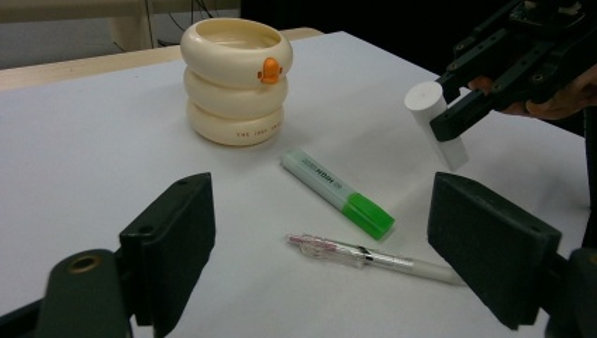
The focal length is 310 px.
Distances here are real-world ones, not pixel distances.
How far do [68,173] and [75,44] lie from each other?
2.118 metres

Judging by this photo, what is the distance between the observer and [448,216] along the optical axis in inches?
3.53

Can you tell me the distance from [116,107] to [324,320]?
30.2 cm

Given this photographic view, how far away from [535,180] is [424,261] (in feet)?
0.751

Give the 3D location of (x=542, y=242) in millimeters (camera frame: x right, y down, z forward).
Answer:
(52, 16, 64)

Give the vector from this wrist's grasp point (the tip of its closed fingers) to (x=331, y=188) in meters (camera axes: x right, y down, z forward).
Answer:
(0.020, 0.009, 0.159)

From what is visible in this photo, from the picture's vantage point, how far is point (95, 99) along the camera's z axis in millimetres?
335

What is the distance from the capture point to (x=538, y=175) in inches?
14.58

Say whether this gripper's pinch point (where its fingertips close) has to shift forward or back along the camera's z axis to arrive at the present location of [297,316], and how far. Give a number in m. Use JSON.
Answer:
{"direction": "forward", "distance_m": 0.084}

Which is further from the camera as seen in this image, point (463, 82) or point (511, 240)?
point (463, 82)

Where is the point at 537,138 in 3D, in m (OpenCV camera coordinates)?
(0.346, -0.044, 0.439)

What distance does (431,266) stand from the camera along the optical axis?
231mm

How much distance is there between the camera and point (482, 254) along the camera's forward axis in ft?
0.259

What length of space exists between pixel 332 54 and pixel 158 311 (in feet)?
1.833

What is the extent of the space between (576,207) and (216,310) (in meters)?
0.388

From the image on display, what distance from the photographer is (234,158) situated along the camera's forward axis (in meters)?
0.302

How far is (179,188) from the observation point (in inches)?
3.34

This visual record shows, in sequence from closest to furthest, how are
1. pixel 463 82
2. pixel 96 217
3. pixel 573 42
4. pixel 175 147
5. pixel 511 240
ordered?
pixel 511 240
pixel 573 42
pixel 96 217
pixel 463 82
pixel 175 147

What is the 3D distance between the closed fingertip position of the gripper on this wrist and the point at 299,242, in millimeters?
131

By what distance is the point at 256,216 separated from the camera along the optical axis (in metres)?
0.253

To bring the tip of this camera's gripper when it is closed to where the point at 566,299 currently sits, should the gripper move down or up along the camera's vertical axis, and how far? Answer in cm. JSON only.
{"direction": "down", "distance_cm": 1.9}

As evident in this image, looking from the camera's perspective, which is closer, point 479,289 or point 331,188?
point 479,289

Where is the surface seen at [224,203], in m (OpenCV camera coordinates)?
(-0.062, 0.029, 0.257)

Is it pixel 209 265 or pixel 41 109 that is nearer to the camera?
pixel 209 265

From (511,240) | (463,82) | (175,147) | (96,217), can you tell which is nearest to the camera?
(511,240)

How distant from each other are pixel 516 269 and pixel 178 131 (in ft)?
1.019

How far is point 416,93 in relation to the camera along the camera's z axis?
23.8 centimetres
